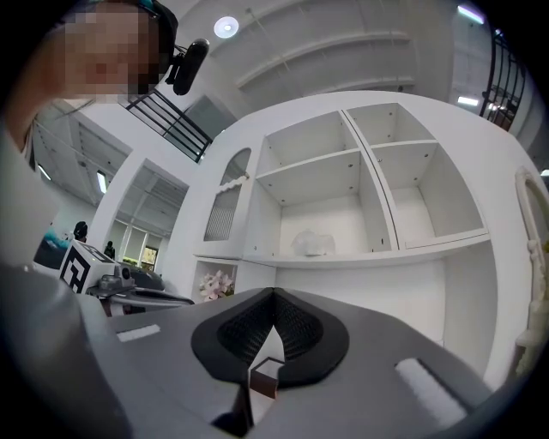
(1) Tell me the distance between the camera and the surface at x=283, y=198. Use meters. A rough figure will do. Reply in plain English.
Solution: Somewhere near 0.62 m.
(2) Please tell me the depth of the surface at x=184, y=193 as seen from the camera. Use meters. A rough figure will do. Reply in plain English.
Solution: The surface at x=184, y=193 sits about 2.28 m away.
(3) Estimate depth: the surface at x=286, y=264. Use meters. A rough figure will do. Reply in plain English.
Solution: 0.39 m or so.
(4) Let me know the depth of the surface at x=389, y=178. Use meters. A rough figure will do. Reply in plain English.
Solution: It's roughly 0.40 m from the lens.
